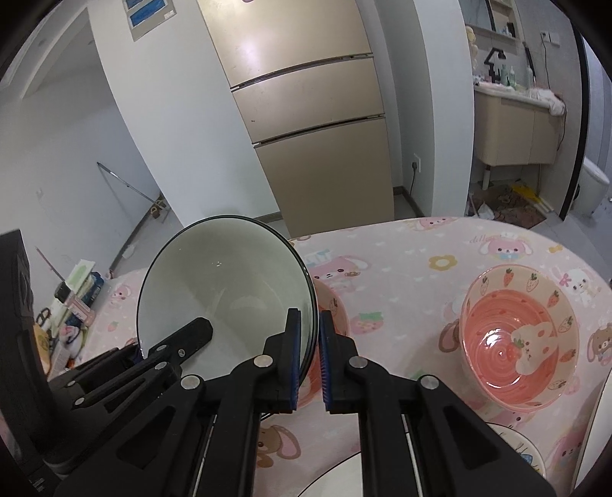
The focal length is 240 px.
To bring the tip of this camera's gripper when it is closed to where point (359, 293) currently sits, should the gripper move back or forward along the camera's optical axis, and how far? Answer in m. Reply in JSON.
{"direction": "forward", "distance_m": 0.113}

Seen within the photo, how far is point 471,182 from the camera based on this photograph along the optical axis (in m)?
1.409

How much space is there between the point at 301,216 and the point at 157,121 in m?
1.161

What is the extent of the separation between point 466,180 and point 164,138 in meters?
1.819

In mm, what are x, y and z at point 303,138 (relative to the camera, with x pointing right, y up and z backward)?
(-7, 436, -805)

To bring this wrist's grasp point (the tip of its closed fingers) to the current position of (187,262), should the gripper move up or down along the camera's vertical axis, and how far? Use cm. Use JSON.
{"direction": "up", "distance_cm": 3.1}

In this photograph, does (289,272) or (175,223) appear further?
(175,223)

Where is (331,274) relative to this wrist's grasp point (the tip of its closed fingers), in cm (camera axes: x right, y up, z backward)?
(2.9, 1.4, -14.1)

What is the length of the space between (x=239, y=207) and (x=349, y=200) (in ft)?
3.042

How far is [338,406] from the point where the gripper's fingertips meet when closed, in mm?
66

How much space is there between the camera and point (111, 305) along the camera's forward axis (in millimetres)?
343

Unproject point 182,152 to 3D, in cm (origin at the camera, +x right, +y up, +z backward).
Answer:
(-80.8, 68.0, -129.1)

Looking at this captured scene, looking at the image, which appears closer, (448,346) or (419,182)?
(448,346)

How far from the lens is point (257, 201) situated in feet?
5.271

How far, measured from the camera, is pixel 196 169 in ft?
4.574

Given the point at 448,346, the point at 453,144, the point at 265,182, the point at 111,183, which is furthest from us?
the point at 111,183

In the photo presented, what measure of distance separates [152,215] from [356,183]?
9.398 ft

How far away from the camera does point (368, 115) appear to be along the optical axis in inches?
28.94

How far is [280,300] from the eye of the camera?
152mm

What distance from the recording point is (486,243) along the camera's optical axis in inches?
9.20

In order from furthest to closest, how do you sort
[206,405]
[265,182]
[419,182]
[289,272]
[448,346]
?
[265,182], [419,182], [448,346], [289,272], [206,405]

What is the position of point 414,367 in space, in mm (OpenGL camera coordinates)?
(95, -97, -170)

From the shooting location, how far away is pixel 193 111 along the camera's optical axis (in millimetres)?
1101

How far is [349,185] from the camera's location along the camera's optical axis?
94.7cm

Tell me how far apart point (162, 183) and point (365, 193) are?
1415 millimetres

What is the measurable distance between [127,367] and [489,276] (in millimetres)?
280

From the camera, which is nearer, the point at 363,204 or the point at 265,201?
the point at 363,204
